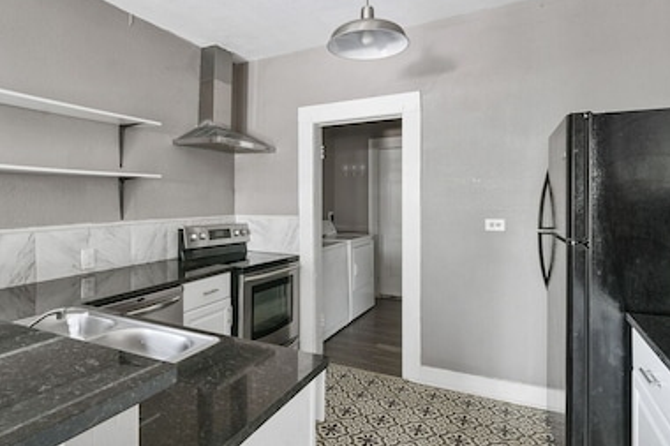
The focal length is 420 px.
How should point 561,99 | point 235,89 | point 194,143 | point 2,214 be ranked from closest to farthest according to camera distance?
point 2,214
point 561,99
point 194,143
point 235,89

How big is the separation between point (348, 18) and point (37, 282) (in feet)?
8.15

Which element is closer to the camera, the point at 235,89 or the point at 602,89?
the point at 602,89

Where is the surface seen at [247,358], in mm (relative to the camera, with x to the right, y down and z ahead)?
(-258, 390, 1263)

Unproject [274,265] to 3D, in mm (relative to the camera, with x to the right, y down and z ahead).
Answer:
(-445, 290, 3058)

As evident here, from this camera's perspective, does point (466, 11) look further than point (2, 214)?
Yes

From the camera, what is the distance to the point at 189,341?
4.65 ft

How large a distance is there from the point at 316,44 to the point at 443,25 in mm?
1004

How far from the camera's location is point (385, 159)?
18.5 feet

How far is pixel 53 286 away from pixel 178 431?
5.62ft

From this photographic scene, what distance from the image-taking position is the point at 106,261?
2.61 meters

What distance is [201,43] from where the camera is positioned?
3200mm

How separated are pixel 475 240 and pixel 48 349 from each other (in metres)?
2.58

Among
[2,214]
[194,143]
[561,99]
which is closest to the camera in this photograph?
[2,214]

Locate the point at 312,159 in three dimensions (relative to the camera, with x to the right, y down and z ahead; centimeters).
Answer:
(-18, -52, 335)

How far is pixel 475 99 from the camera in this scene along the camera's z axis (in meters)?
2.79

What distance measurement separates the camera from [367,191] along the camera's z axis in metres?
5.58

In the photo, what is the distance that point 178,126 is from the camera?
10.2 feet

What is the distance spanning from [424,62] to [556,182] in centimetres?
131

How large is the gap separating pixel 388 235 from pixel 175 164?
3237 mm

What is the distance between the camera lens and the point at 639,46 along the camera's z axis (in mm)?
2370

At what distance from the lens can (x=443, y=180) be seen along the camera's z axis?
2931 millimetres

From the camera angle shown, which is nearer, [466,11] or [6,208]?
[6,208]
